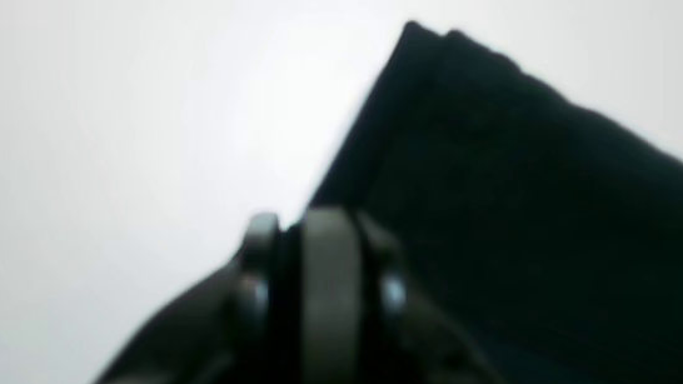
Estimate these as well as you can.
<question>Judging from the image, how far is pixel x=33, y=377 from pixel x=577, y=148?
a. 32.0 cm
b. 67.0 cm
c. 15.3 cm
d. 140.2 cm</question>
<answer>c. 15.3 cm</answer>
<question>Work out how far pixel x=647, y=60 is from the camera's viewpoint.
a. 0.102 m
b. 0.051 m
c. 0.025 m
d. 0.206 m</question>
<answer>d. 0.206 m</answer>
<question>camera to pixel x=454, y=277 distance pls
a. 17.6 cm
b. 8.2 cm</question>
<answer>a. 17.6 cm</answer>
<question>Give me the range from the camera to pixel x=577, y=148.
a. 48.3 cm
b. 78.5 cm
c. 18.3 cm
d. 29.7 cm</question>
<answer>c. 18.3 cm</answer>
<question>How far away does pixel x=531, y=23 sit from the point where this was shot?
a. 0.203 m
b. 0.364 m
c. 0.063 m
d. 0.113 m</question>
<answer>a. 0.203 m</answer>
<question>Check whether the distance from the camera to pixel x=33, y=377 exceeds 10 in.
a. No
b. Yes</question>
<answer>a. No</answer>
